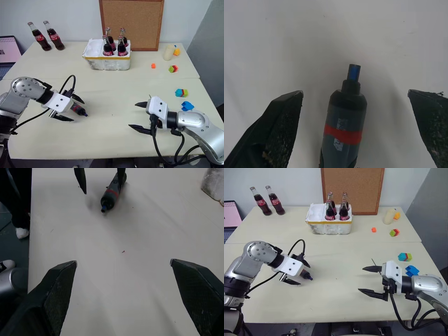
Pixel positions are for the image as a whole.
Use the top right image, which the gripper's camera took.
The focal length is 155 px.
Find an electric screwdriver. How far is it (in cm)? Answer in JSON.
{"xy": [343, 135], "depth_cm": 12.0}
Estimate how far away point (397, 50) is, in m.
0.14
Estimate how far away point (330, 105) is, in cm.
12.6
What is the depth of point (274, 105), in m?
0.07
